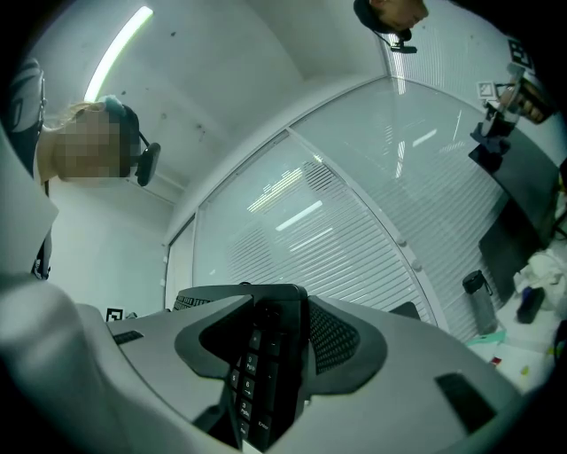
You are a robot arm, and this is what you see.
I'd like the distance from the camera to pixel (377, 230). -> Its depth is about 420 mm.
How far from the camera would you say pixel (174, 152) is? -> It's roughly 1704 mm from the lens.
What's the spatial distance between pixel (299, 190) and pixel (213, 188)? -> About 987 mm, straight-line.
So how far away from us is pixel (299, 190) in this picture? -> 697 mm, roughly.
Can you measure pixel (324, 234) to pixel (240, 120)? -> Roughly 2198 mm.
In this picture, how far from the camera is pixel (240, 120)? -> I'd estimate 1669 mm.
